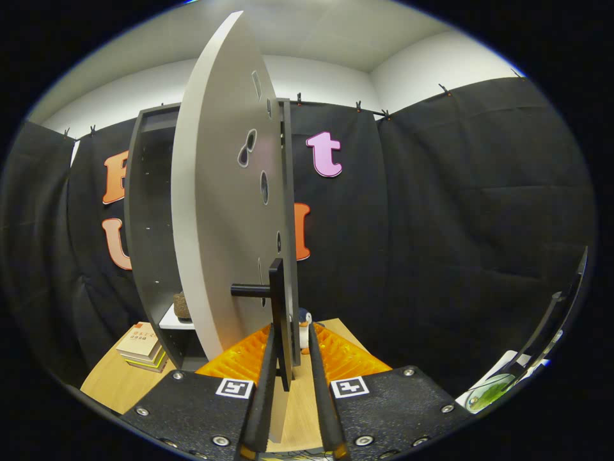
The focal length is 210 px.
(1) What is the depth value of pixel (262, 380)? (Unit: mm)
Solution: around 68 mm
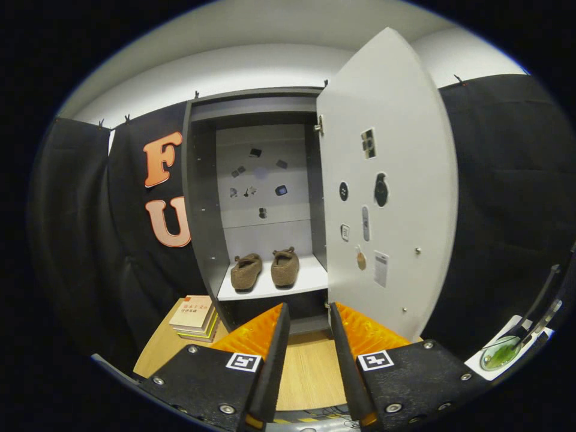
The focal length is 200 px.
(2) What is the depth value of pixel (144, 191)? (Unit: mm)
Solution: around 810 mm
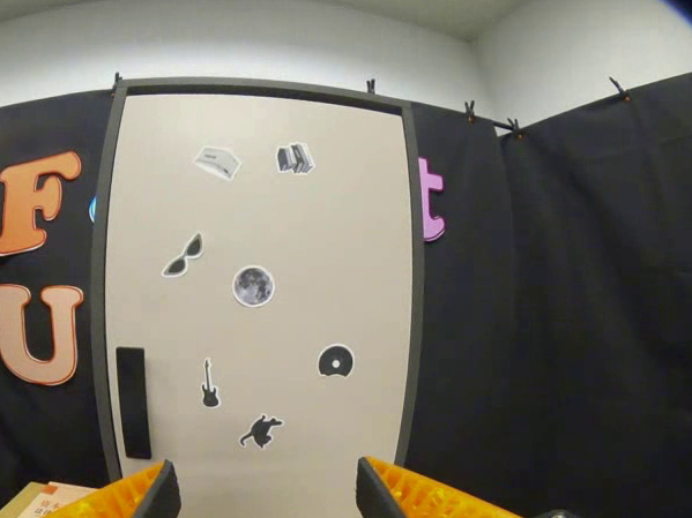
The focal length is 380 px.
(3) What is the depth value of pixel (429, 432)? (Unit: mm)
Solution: around 1112 mm
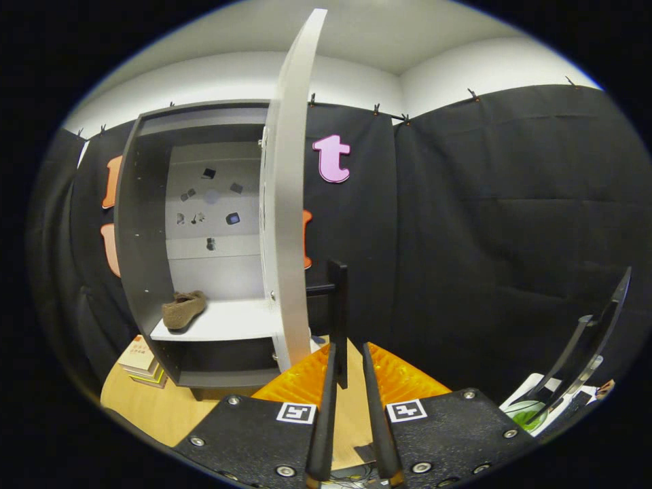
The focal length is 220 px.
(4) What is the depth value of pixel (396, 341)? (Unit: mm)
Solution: around 1079 mm
